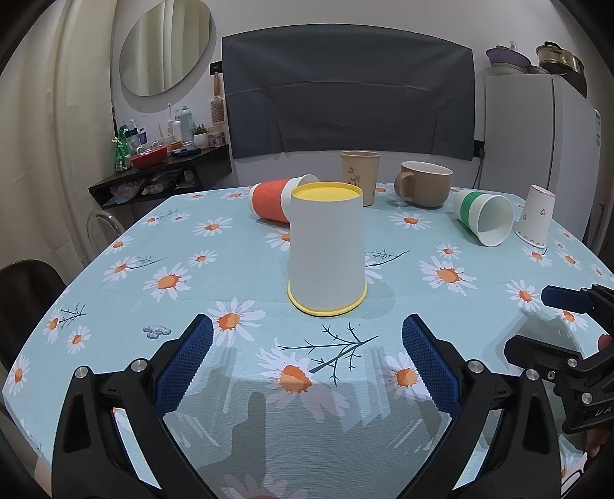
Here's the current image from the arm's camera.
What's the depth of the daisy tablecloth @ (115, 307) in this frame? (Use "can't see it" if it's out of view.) Roughly 7.3 inches
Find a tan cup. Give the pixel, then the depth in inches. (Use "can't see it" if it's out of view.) (360, 174), 13.8 inches
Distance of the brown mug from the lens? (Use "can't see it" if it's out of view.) Roughly 13.5 inches
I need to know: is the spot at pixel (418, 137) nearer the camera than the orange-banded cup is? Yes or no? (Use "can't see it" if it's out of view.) No
